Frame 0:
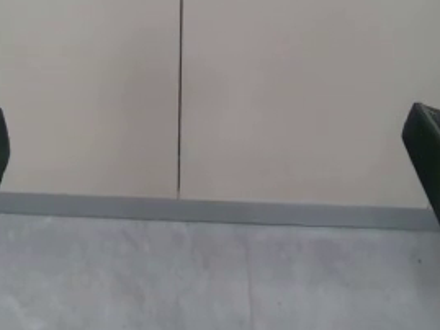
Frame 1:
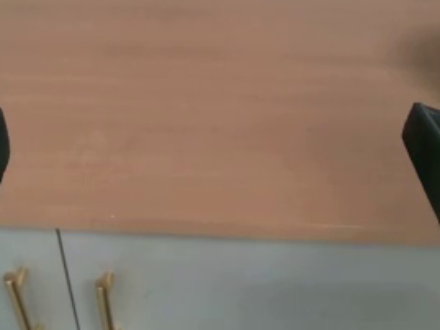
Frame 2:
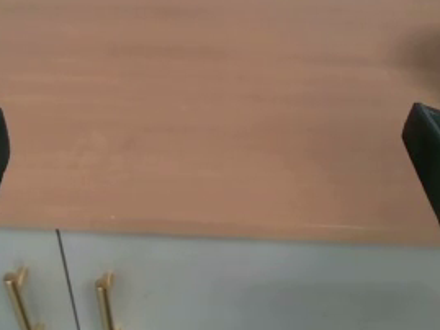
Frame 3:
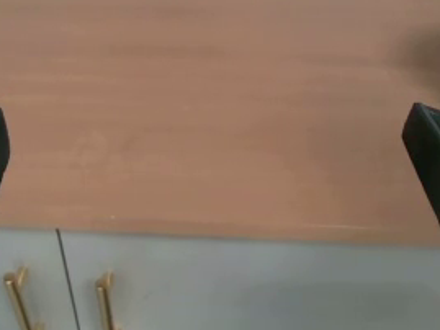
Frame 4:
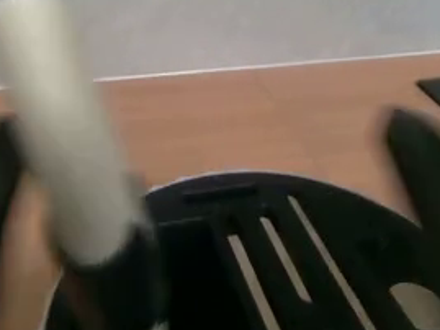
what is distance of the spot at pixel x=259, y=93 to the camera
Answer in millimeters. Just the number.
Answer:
680
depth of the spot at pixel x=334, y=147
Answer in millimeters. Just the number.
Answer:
615
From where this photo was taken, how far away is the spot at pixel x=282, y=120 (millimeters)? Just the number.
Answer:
642
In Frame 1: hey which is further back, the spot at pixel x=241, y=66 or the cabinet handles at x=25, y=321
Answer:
spot at pixel x=241, y=66
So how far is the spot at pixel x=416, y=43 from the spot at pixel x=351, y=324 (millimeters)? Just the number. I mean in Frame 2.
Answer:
347
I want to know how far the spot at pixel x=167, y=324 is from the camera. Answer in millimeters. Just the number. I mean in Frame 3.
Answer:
538
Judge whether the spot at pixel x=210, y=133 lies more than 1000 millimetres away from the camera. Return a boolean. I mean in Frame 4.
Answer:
false
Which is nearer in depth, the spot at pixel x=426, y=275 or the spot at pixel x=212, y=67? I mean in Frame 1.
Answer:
spot at pixel x=426, y=275
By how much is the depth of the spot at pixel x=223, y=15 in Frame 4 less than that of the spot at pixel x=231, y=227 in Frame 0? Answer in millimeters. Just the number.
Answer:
338
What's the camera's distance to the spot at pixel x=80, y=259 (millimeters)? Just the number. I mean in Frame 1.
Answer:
452
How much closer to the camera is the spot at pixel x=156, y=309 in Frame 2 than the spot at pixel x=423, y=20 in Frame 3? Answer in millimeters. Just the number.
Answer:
200
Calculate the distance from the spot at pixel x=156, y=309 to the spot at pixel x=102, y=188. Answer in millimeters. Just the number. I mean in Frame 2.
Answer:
146
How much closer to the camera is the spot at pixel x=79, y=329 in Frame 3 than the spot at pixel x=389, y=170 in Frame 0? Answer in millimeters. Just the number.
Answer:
346
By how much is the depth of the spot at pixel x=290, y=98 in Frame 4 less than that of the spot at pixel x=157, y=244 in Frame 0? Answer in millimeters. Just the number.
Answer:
297
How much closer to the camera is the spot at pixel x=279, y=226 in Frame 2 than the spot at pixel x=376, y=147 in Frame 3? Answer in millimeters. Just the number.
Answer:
79
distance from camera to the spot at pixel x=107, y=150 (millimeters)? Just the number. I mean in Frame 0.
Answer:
842
